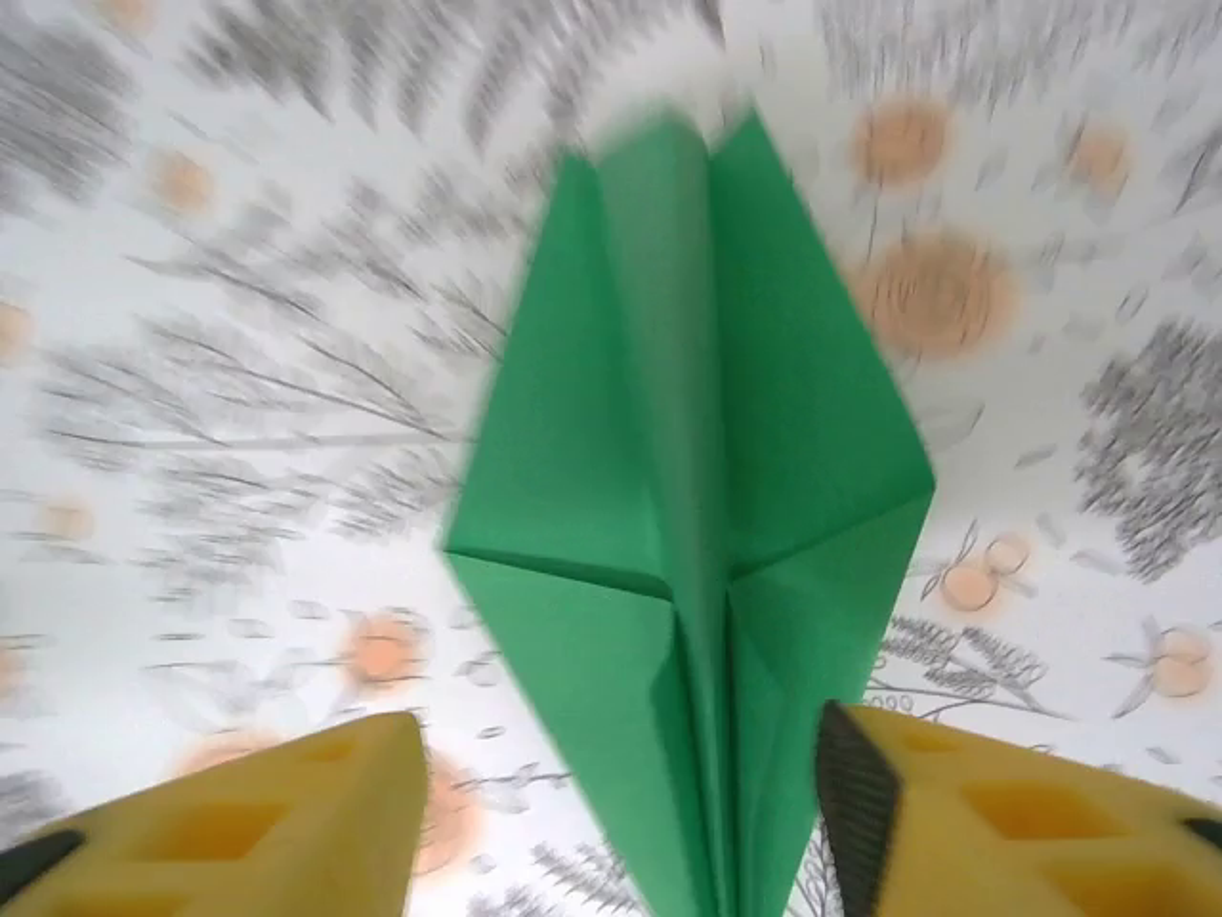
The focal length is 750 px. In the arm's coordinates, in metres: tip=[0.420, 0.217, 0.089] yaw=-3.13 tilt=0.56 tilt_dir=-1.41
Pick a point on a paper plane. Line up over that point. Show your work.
Paper plane: at (688, 554)
Where the gripper would land: (648, 671)
Error right in the image: about 0.008 m
Error up in the image: about 0.023 m
Image right, in the arm's axes = (cos(yaw), sin(yaw)) = (cos(-3.13), sin(-3.13)) = (-1.000, -0.012)
Image up, in the arm's axes = (-sin(yaw), cos(yaw)) = (0.012, -1.000)
Move = error right * image right + error up * image up = 0.008 * (-1.000, -0.012) + 0.023 * (0.012, -1.000) = (-0.008, -0.023) m
New position = tip + move = (0.420, 0.217) + (-0.008, -0.023) = (0.412, 0.194) m
Distance to move = sqrt((-0.008)^2 + (-0.023)^2) = 0.024 m
Already lined up (within 0.02 m)? 0.024 >= 0.02, so no
